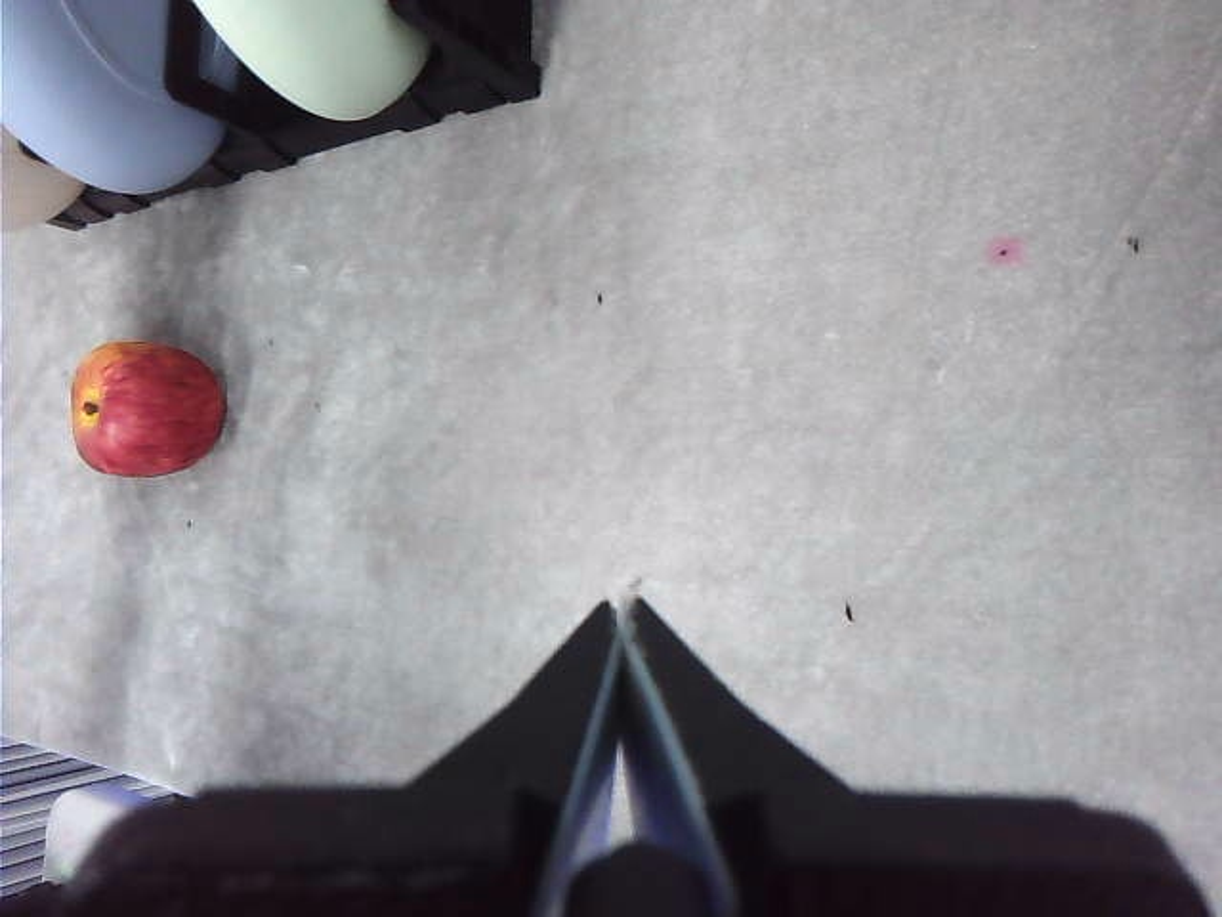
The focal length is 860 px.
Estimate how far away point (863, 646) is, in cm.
30.5
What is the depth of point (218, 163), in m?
0.485
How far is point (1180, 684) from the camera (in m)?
0.257
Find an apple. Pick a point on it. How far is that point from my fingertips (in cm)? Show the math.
Where the fingertips would meet: at (625, 621), depth ≈ 13.4 cm
Apple: at (146, 400), depth ≈ 44.6 cm
Ahead = object depth - fingertip depth = 44.6 - 13.4 = 31.2 cm
Right of the fingertips ≈ -24.7 cm
Down from the fingertips ≈ -5.5 cm
Straight-line distance = √(ahead² + right² + down²) = √(31.2² + (-24.7)² + (-5.5)²) = 40.2 cm
